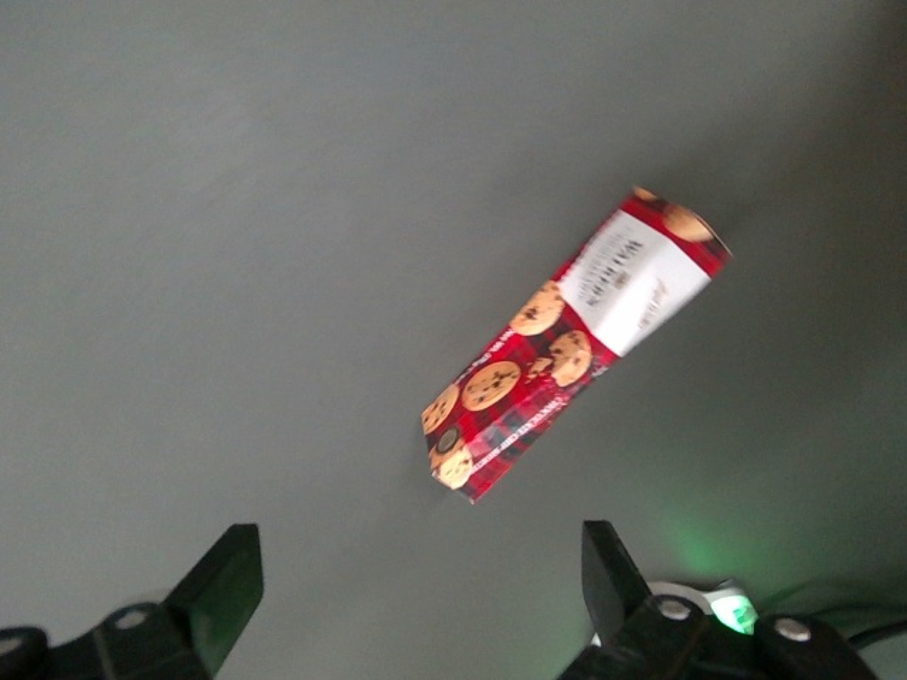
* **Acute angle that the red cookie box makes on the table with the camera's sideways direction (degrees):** 49 deg
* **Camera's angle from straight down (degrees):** 22 deg
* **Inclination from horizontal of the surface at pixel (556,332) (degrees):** 80 deg
